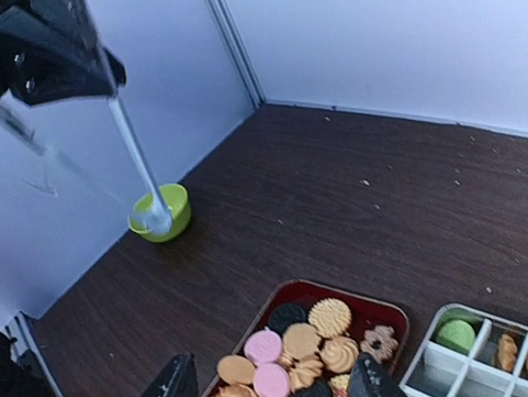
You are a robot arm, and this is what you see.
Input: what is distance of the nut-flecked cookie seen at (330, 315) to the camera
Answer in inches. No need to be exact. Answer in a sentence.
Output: Seen from the camera, the nut-flecked cookie seen at (330, 315) lies at a depth of 15 inches.
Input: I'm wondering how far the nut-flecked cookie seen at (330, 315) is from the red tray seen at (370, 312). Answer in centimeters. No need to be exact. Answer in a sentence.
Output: Going straight from the red tray seen at (370, 312) to the nut-flecked cookie seen at (330, 315) covers 4 centimeters.
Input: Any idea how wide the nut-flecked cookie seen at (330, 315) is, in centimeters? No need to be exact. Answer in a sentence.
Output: The real-world width of the nut-flecked cookie seen at (330, 315) is close to 4 centimeters.
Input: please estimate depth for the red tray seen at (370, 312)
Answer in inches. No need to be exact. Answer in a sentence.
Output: Along the camera's viewing axis, the red tray seen at (370, 312) is 15 inches out.
